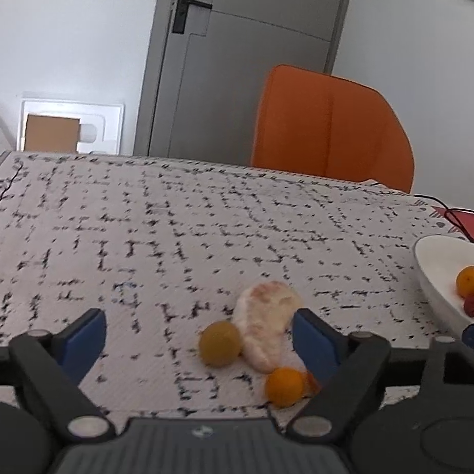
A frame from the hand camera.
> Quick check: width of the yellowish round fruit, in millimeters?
Something like 27 mm.
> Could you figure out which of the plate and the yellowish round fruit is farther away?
The plate, I'd say.
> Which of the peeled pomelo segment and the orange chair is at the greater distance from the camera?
the orange chair
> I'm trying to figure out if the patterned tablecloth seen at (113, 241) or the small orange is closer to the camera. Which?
Pretty sure it's the small orange.
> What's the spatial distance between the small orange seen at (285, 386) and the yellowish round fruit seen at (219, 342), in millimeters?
approx 48 mm
